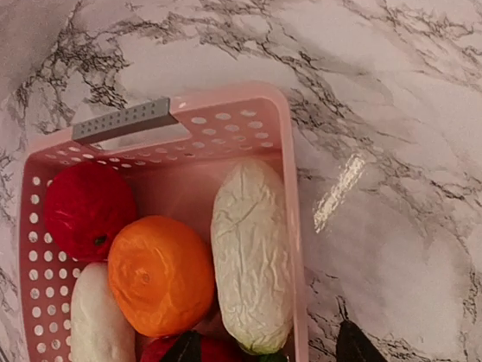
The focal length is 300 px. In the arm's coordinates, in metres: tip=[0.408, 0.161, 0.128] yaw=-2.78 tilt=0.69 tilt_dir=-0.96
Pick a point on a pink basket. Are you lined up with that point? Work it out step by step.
Pink basket: at (293, 247)
Spot straight below the gripper: (289, 308)
Offset right in the image ≈ 0.006 m
Offset up in the image ≈ 0.034 m
Image right, in the arm's axes = (cos(yaw), sin(yaw)) = (cos(-2.78), sin(-2.78)) = (-0.935, -0.354)
Image up, in the arm's axes = (-sin(yaw), cos(yaw)) = (0.354, -0.935)
Move = offset right × image right + offset up × image up = 0.006 × (-0.935, -0.354) + 0.034 × (0.354, -0.935) = (0.006, -0.034) m
Target = tip + move = (0.408, 0.161) + (0.006, -0.034) = (0.414, 0.127) m
Length of the move = √(0.006² + (-0.034)²) = 0.035 m
Lined up (within 0.02 m)? 0.035 ≥ 0.02, so no
